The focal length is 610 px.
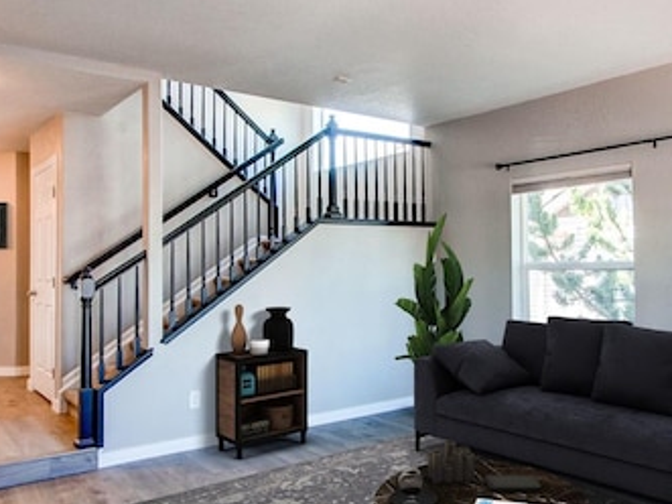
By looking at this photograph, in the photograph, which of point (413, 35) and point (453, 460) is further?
point (413, 35)

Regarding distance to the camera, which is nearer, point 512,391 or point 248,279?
point 512,391

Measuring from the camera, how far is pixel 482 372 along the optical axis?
4171 mm

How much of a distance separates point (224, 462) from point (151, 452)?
0.57 metres

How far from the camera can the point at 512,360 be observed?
14.4 ft

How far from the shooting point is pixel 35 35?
153 inches

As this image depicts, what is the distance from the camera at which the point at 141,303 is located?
5.02m

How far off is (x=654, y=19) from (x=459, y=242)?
2.87 m

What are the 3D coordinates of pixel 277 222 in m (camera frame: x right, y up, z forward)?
(-0.54, 0.26, 5.91)

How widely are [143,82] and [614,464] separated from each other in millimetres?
4018

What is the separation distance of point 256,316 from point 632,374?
294 cm

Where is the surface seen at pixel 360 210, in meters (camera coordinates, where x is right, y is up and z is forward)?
(0.26, 0.40, 6.16)

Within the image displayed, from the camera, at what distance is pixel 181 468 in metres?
4.21

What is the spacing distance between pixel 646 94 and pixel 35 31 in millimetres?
4048

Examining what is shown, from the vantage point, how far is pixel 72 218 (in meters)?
5.52

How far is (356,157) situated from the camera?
607cm

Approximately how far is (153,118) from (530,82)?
2838 mm

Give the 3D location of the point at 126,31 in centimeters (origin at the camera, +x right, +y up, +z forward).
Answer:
(-121, 127, 382)

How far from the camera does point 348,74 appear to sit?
4592mm

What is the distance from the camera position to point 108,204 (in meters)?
5.73

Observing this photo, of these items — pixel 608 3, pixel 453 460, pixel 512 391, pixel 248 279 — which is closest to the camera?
pixel 453 460

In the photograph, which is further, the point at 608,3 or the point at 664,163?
the point at 664,163

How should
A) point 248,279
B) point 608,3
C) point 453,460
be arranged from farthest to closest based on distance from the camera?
point 248,279
point 608,3
point 453,460
